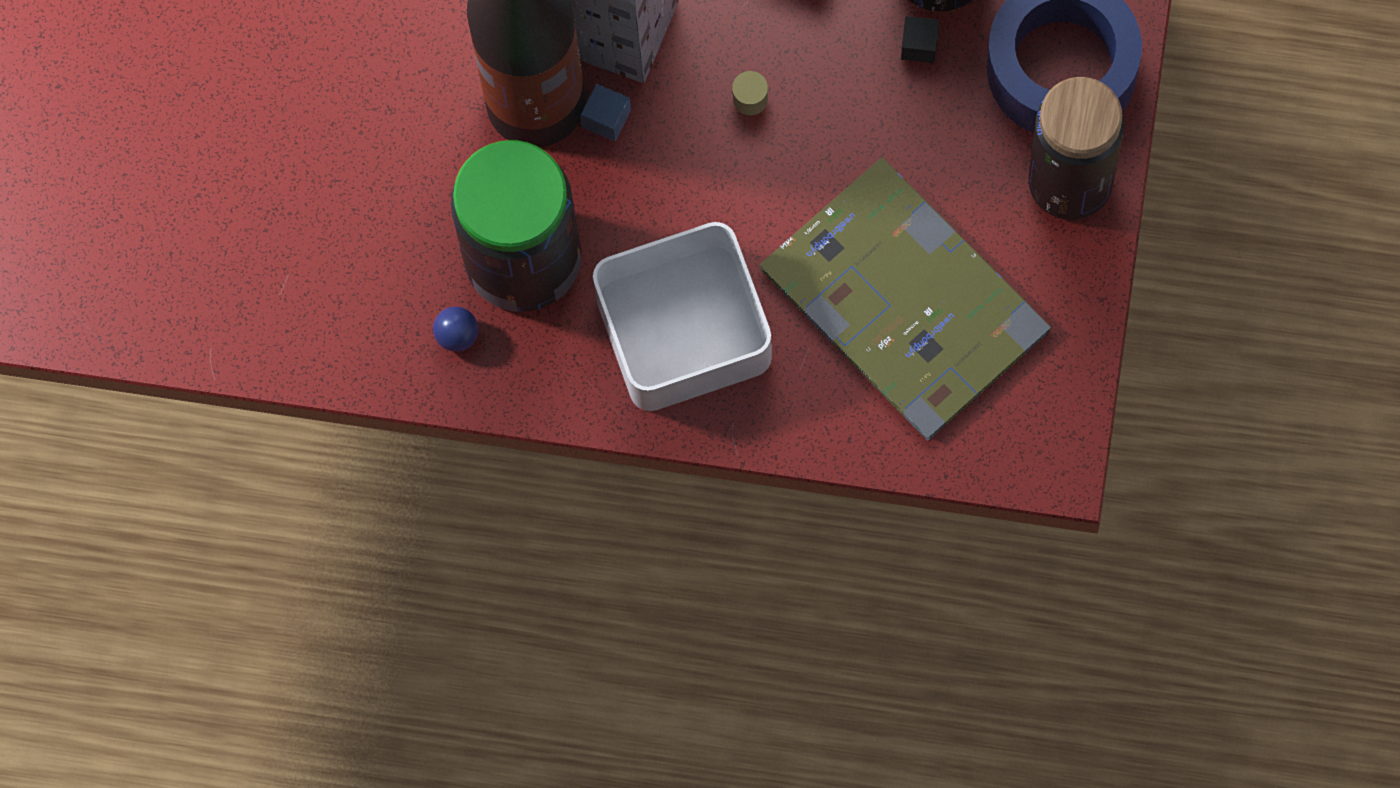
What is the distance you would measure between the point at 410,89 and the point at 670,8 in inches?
8.17

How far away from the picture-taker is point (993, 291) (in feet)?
10.684

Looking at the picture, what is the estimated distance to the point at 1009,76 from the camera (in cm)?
326.5

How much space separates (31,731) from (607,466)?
57.8cm

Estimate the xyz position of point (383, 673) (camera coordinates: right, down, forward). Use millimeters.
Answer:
(-288, 255, 3977)

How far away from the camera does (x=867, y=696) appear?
3958 mm

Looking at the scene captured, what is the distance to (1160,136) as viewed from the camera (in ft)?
13.474

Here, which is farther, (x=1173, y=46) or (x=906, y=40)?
(x=1173, y=46)

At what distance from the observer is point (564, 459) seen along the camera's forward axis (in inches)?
158.69

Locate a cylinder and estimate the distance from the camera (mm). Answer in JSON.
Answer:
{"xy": [750, 93], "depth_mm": 3292}

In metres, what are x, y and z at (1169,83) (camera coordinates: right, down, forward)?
(0.443, -0.293, 4.122)

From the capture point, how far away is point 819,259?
326.8 cm

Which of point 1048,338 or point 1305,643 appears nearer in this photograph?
point 1048,338

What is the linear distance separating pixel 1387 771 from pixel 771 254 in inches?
38.30

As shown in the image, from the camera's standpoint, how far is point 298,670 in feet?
13.056

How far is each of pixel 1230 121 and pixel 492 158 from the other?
1161 mm

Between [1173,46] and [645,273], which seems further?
[1173,46]

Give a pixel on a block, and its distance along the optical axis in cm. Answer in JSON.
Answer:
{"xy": [919, 39], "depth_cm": 329.9}

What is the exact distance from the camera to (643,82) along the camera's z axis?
10.894ft
